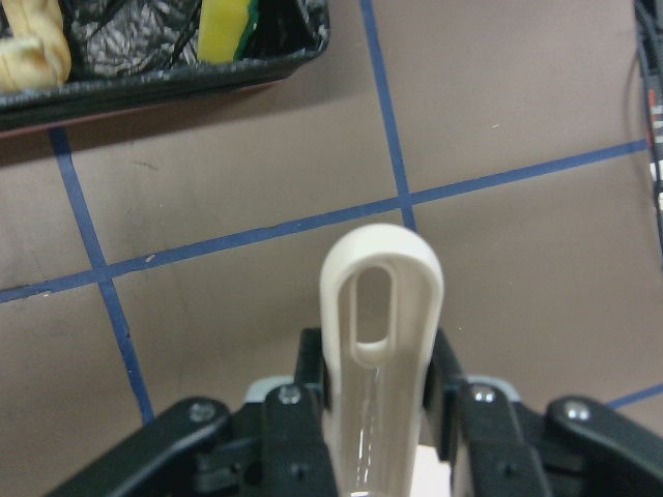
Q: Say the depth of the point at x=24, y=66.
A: Approx. 32.0 cm.
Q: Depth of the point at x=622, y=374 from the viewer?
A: Approx. 47.4 cm.
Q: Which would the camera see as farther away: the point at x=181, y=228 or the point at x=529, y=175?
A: The point at x=529, y=175.
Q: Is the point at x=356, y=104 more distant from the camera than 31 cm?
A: Yes.
